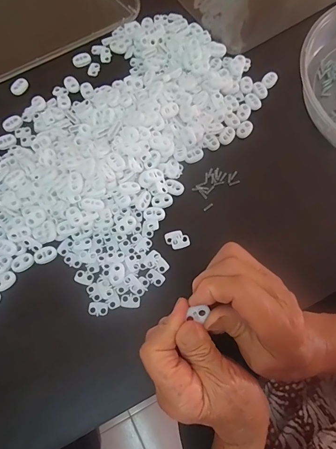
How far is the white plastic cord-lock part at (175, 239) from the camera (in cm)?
32.4
